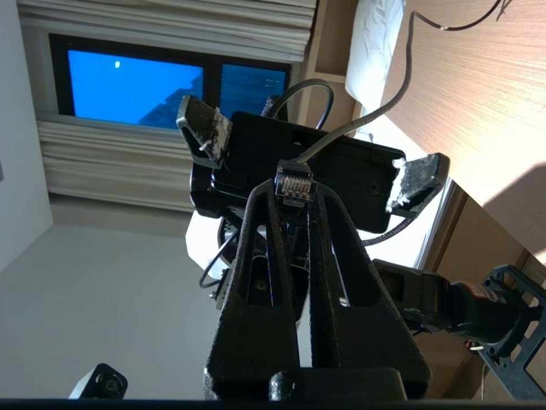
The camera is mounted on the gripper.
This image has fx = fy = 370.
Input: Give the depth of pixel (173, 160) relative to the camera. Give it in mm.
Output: 2554 millimeters.
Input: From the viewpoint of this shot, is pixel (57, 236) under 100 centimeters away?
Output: Nope.
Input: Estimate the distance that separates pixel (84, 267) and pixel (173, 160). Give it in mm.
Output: 898 millimeters.
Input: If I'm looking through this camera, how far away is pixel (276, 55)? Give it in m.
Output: 2.30 meters.
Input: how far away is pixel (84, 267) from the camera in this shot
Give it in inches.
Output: 90 inches.
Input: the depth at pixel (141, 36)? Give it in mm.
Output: 2264 millimeters.
